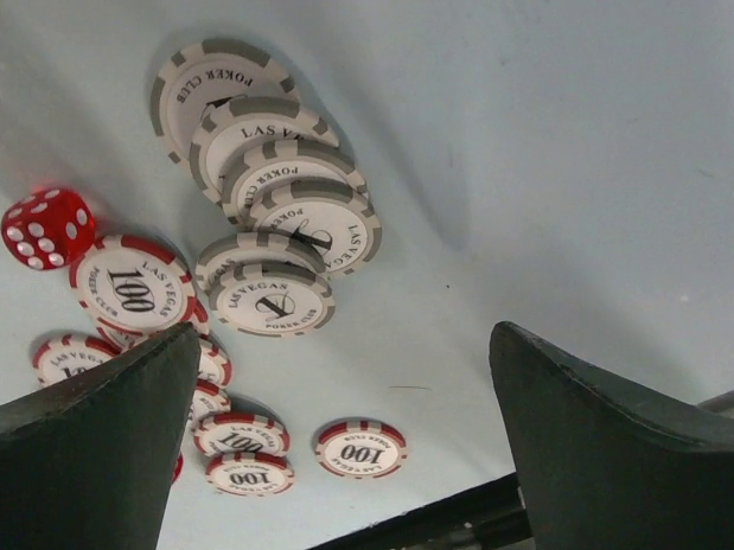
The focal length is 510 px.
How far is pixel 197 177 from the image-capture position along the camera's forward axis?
0.134 m

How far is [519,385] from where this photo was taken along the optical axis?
124 millimetres

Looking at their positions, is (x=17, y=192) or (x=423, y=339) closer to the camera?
(x=17, y=192)

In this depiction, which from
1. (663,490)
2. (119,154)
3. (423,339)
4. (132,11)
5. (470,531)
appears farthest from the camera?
(470,531)

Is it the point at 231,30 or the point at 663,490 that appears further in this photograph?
the point at 231,30

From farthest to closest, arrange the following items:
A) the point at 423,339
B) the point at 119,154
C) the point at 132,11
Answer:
the point at 423,339, the point at 119,154, the point at 132,11

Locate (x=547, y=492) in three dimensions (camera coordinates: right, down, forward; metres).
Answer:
(0.038, 0.046, 0.109)

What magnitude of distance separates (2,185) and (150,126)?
5.1cm

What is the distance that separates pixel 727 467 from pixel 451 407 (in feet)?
0.505

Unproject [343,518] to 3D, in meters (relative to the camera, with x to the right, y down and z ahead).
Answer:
(-0.012, 0.126, 0.263)

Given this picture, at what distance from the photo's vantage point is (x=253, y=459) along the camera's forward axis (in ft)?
0.711

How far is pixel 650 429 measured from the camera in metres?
0.075

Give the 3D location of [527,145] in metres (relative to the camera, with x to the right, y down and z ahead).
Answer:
(0.043, -0.035, 0.139)

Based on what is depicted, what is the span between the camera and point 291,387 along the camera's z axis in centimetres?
19.9

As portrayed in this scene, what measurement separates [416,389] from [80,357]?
0.128 m

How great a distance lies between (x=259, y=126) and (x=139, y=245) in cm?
5.8

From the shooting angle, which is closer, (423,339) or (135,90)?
(135,90)

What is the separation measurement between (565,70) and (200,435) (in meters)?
0.184

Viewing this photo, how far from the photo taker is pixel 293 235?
14.6cm

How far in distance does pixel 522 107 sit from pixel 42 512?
0.434 ft

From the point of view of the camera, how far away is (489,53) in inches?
4.91

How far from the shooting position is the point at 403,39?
0.122 m

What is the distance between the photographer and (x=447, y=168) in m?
0.143
